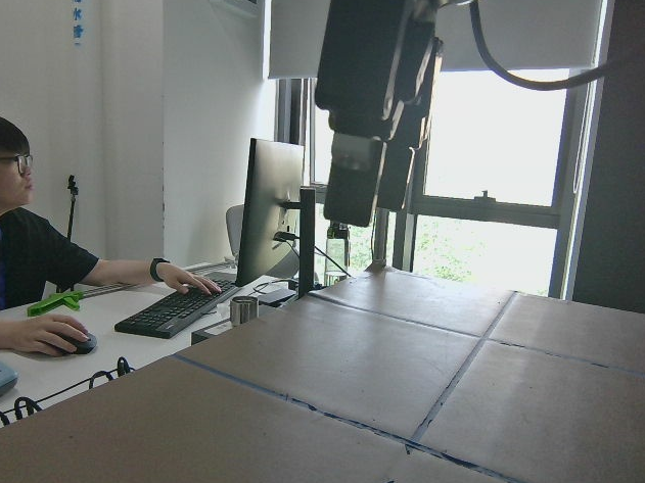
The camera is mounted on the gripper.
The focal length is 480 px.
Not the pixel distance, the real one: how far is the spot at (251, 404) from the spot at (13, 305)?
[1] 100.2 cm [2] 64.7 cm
[1] 100.2 cm
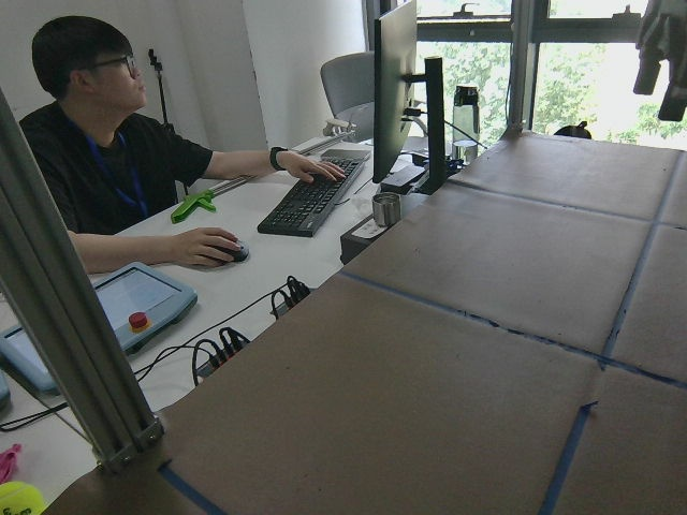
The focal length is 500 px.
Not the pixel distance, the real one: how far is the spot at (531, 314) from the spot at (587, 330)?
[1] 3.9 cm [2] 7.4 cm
[2] 7.4 cm
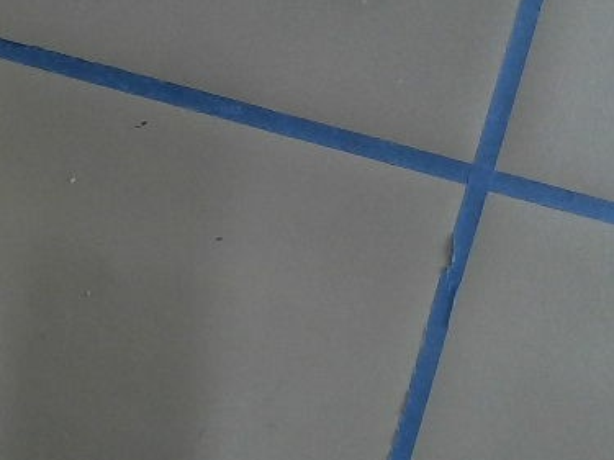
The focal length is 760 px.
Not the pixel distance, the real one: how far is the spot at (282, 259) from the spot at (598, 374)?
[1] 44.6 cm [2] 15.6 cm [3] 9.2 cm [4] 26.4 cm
[2] 15.6 cm
